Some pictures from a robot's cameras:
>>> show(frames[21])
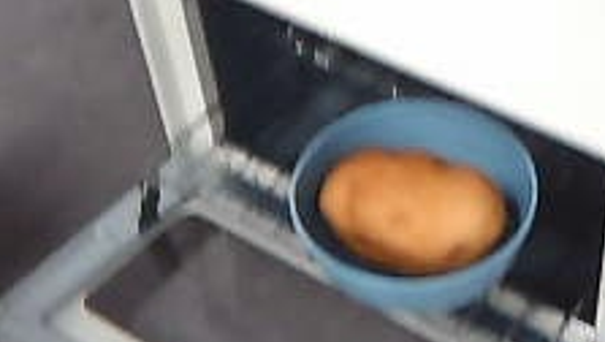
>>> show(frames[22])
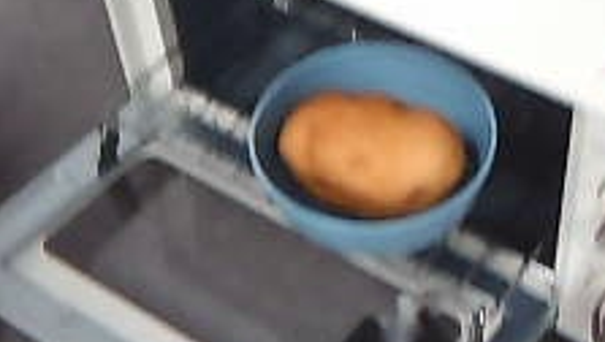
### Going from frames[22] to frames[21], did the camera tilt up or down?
up

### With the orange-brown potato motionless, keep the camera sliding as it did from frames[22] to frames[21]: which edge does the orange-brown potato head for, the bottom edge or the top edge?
the bottom edge

